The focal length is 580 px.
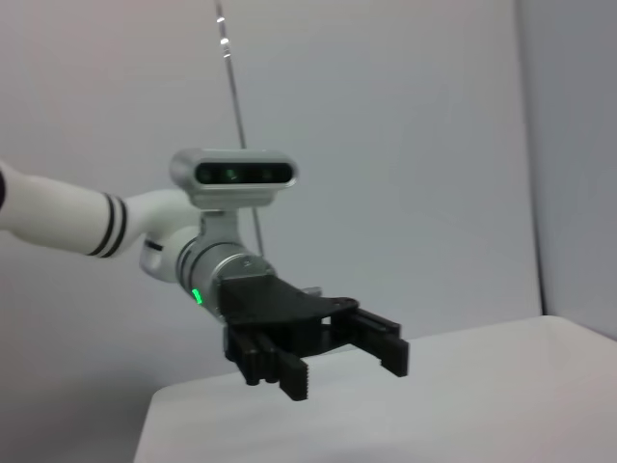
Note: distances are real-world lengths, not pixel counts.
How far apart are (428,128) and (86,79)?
0.449 m

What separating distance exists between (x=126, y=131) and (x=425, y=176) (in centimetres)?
40.4

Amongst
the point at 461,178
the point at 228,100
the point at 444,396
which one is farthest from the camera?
the point at 461,178

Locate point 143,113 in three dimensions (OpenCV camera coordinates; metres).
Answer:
(-0.217, -0.150, 0.740)

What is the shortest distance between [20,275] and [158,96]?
28.5cm

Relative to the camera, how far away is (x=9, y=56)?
704mm

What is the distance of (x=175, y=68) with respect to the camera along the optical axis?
73.8 cm

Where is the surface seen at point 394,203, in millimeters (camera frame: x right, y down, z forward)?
(112, -42, 820)

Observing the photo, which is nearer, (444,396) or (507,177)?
(444,396)

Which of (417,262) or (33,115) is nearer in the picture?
(33,115)

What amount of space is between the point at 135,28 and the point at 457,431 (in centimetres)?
59.3

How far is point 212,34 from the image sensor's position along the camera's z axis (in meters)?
0.740

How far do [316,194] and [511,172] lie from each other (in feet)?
0.942

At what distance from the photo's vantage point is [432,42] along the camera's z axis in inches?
31.30

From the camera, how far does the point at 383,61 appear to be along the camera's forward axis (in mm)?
786

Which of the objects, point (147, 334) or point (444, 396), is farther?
point (147, 334)

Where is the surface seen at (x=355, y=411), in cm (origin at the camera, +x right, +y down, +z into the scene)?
(4.5, 19.9, 65.1)

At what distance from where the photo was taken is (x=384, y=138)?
2.634 feet

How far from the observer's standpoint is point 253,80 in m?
0.758

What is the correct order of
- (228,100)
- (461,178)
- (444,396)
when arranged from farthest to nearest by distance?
(461,178) > (228,100) > (444,396)

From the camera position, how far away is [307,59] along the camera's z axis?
76.6 cm

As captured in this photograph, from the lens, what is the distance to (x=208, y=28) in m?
0.739

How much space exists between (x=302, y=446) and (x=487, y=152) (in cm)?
48.4
